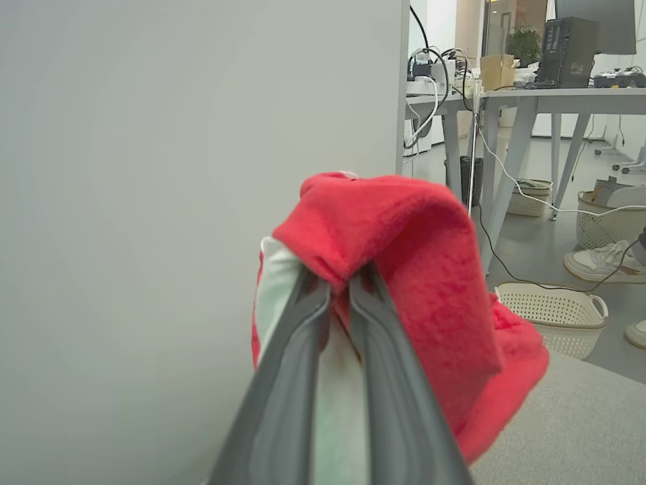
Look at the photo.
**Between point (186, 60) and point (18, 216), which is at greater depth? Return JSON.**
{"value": "point (186, 60)"}

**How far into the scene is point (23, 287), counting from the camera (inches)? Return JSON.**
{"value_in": 14}

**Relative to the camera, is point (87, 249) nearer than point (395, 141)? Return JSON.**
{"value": true}

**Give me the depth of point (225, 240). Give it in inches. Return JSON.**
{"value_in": 19}

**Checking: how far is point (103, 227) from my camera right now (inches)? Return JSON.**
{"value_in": 15}

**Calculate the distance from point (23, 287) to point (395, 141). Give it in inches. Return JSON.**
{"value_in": 25}

